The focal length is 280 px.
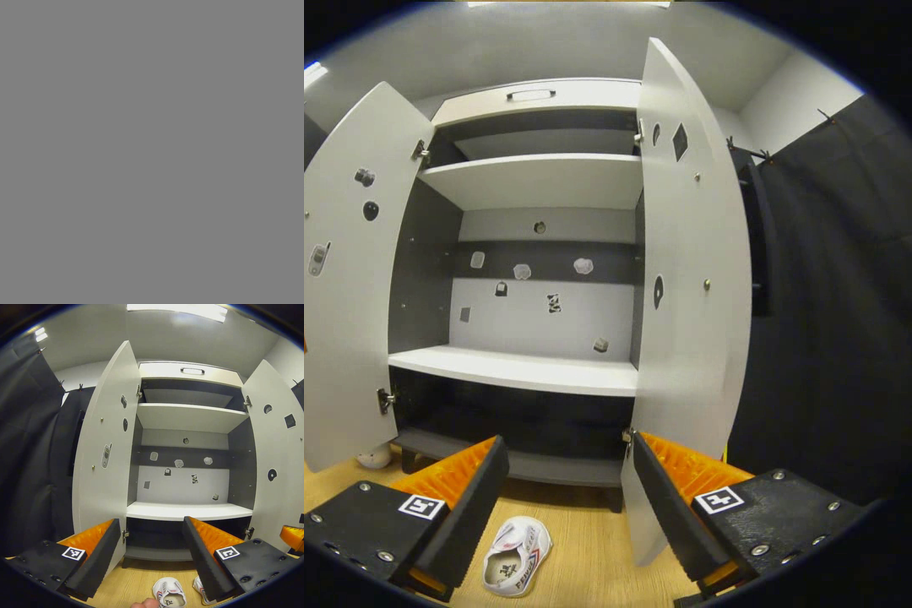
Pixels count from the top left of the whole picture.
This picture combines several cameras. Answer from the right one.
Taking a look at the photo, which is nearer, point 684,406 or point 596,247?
point 684,406

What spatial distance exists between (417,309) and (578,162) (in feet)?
1.686

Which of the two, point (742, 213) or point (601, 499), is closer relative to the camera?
point (742, 213)

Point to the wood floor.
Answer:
[588, 557]

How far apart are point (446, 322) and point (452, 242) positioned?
26.4cm

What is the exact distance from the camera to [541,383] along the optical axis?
1.267ft

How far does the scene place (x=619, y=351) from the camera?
2.284 ft

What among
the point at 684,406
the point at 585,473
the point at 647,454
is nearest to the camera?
the point at 647,454

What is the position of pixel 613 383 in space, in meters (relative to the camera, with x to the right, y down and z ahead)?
(0.012, 0.145, 0.417)

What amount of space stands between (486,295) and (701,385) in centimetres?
65.6

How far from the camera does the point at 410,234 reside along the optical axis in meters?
0.449

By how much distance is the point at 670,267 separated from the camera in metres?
0.278

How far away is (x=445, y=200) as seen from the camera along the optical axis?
571mm

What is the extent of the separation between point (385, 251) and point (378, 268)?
0.044 meters

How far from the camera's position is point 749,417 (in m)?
0.777

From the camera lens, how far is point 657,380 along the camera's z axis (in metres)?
0.287

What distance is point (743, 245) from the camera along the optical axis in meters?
0.148

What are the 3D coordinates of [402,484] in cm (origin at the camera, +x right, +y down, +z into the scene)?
(-7.9, 8.6, 6.1)
